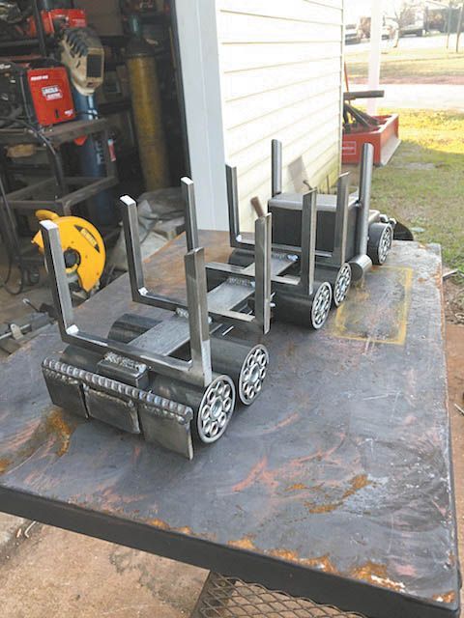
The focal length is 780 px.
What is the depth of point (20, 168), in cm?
412.0
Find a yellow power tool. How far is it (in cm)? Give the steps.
Location: (77, 248)
Edges: (50, 210), (99, 281)
Span in the image = √((99 - 50)² + (281 - 210)²) = 86 px
Actual span ≈ 33.0 cm
Distance = focal length · actual span / span in the image = 780 · 33.0 / 86 = 299.3 cm
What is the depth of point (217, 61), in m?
2.68
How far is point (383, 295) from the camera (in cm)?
179.0
